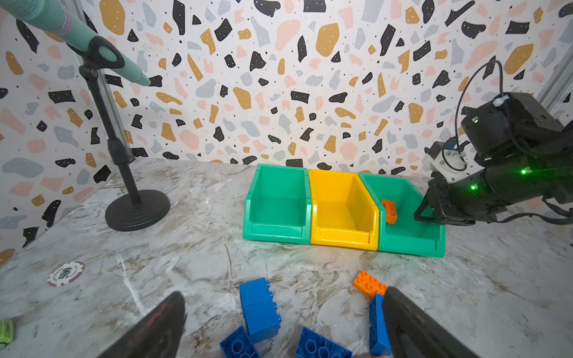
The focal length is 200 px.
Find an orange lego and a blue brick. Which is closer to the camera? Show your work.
Orange lego: at (367, 284), depth ≈ 32.0 cm
Blue brick: at (261, 317), depth ≈ 25.3 cm
Comparison: 25.3 < 32.0
Closer to the camera: blue brick
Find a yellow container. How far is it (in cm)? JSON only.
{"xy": [345, 220], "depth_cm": 45.5}
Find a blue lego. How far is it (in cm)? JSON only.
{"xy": [237, 347], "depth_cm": 23.7}
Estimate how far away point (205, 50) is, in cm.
51.0
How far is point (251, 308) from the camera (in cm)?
25.9
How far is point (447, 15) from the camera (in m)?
0.482
